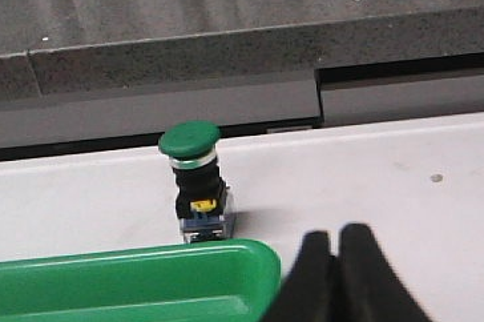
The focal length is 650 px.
- How far are the gripper fingertips from the green cap? [centimeters] Round it.
- 30 cm.
